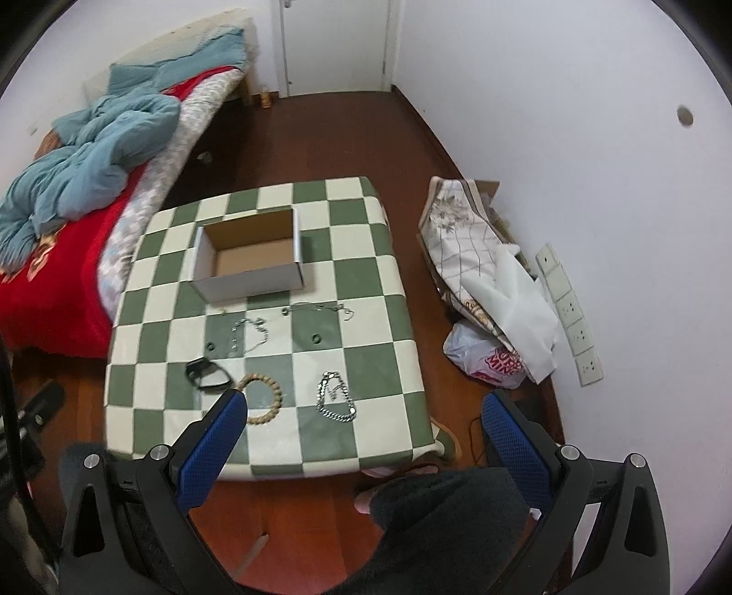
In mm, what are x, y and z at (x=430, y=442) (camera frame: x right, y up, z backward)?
(94, -187, -363)

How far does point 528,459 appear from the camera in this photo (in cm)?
6.9

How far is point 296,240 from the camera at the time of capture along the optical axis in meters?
0.416

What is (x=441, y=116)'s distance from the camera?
1.263m

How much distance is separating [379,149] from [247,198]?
1153 millimetres

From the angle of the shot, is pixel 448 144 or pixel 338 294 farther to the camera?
pixel 448 144

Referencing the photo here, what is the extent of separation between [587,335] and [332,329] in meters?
0.693

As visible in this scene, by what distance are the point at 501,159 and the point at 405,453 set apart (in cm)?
104.6

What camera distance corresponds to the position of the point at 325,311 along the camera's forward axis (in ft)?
1.460

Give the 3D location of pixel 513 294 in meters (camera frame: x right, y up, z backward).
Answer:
(0.386, 0.043, -0.657)

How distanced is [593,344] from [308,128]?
1.868 meters

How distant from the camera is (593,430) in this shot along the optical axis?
1.826 ft

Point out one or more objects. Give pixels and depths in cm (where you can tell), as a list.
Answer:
- empty open cardboard box [250,256]: 48.6 cm
- black band [208,373]
- green-and-white checked table [366,284]: 47.2 cm
- heavy silver chain [336,397]
- beaded wooden bracelet [264,396]

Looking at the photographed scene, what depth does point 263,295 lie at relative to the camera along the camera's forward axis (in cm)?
45.3

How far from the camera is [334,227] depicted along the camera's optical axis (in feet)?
1.729

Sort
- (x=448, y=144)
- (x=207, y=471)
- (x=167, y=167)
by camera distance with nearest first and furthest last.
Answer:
(x=207, y=471), (x=167, y=167), (x=448, y=144)

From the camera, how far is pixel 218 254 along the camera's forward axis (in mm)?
486

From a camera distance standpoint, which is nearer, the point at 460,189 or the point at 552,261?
the point at 552,261
